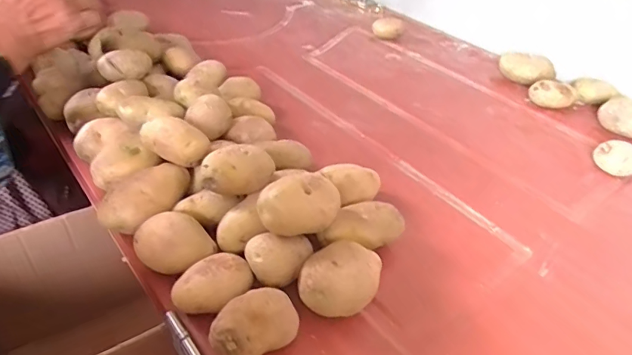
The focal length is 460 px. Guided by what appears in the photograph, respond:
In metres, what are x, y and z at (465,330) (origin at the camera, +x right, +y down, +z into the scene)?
(0.137, 0.140, 0.423)

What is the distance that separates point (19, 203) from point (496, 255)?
28.90 inches

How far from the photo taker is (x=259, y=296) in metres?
0.385

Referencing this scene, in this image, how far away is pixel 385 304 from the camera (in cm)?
43.2

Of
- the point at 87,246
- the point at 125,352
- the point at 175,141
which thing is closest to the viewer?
the point at 175,141

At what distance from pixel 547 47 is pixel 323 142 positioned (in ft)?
1.927

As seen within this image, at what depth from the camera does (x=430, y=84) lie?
2.562 feet

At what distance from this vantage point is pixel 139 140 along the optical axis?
0.494m

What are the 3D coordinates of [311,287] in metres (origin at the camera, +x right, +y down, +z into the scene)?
(-0.004, 0.094, 0.392)

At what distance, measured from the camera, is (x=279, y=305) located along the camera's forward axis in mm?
383

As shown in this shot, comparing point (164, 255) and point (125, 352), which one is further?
point (125, 352)

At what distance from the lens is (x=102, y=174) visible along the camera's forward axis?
0.496m

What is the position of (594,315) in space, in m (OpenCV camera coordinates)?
(0.266, 0.132, 0.443)

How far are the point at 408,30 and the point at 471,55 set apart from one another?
15.6cm

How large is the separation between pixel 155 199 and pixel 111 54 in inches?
9.77

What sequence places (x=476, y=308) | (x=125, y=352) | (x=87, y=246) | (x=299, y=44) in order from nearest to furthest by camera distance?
(x=476, y=308) < (x=125, y=352) < (x=87, y=246) < (x=299, y=44)

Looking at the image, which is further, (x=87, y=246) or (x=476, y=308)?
(x=87, y=246)

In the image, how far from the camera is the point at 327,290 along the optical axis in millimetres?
389

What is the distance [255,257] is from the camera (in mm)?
412

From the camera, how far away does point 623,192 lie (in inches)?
23.17

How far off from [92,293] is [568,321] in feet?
2.432

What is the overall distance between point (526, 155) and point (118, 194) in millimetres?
514
